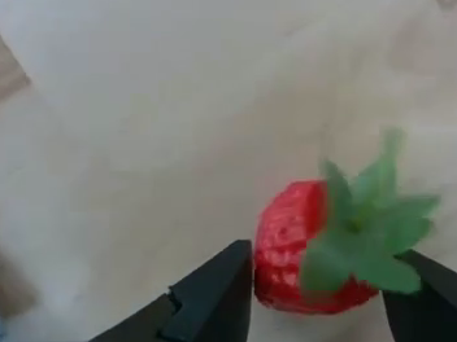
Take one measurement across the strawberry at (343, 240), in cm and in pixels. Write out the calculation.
Actual span ≈ 2.9 cm
Endpoints: (317, 180), (369, 298)
Span in the image = √((369 − 317)² + (298 − 180)²) = 129 px
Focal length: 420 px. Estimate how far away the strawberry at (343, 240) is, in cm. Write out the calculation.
Distance = focal length × actual span / span in the image = 420 × 2.9 / 129 = 9.4 cm
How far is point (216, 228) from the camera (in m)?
0.111
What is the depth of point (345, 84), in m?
0.105
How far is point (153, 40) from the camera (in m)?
0.100
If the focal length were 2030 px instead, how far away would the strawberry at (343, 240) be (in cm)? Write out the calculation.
Distance = focal length × actual span / span in the image = 2030 × 2.9 / 129 = 45.6 cm
